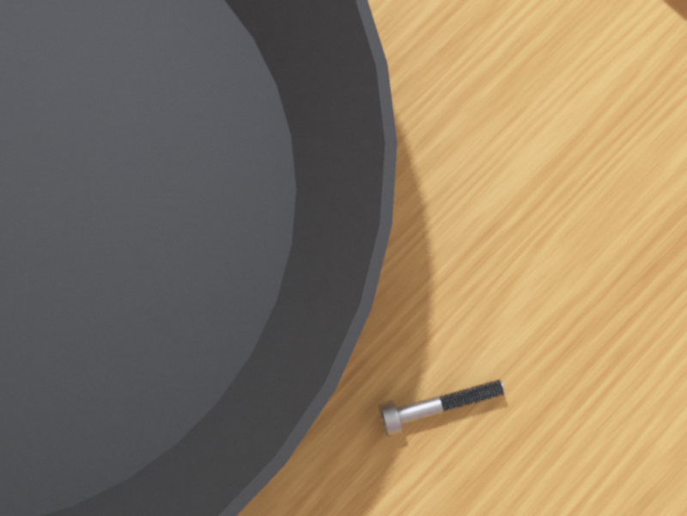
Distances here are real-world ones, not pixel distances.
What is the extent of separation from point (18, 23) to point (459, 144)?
0.445 feet

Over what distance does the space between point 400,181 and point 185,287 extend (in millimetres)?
69

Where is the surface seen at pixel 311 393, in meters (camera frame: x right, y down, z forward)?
(-0.008, 0.032, 0.235)

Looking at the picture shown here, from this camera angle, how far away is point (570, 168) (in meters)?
0.290

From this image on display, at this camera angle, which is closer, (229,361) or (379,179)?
(379,179)

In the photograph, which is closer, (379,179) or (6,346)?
(379,179)

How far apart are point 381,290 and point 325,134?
4.7 centimetres

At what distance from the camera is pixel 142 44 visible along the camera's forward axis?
0.294 m

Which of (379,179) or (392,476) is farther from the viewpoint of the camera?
(392,476)

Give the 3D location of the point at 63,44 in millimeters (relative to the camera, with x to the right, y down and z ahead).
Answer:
(-83, -63, 294)

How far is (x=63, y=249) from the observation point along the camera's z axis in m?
0.282

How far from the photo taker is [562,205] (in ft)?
0.945

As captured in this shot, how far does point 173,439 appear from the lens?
271 mm

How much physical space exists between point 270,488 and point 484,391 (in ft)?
0.212

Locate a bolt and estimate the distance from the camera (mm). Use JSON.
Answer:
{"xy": [435, 405], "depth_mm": 270}

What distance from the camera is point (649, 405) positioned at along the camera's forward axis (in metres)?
0.276

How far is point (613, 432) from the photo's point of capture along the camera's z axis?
0.275m

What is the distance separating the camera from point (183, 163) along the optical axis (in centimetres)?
28.7
